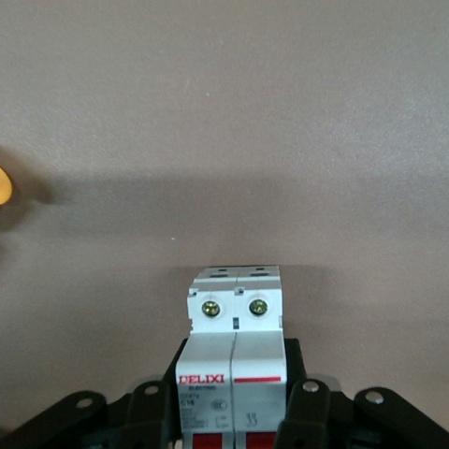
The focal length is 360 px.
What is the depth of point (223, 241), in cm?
16.9
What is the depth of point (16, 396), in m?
0.184
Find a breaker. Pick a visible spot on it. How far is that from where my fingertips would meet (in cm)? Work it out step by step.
Where the fingertips would meet: pixel (240, 357), depth ≈ 16.4 cm
Breaker: pixel (231, 364), depth ≈ 12.1 cm
Ahead = object depth − fingertip depth = 12.1 − 16.4 = -4.3 cm
Right of the fingertips ≈ 0.0 cm
Down from the fingertips ≈ -1.3 cm
Total distance = √(ahead² + right² + down²) = √((-4.3)² + 0.0² + (-1.3)²) = 4.5 cm
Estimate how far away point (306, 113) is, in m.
0.159
